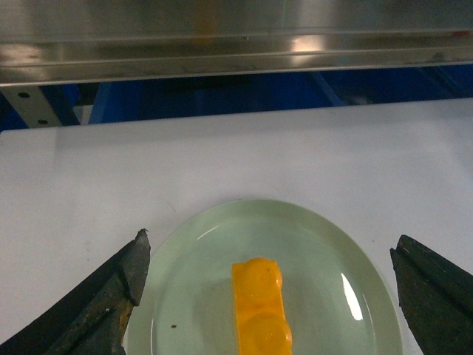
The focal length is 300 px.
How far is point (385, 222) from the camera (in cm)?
27.6
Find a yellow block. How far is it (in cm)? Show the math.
Location: (263, 330)
Endpoints: (234, 311), (282, 305)
Size in pixels = √((282 - 234)² + (311 - 305)²) = 48 px
Physical size ≈ 2.7 cm
Distance = focal length · physical size / size in pixels = 300 · 2.7 / 48 = 16.9 cm
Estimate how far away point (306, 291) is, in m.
0.23
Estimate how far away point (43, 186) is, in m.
0.27
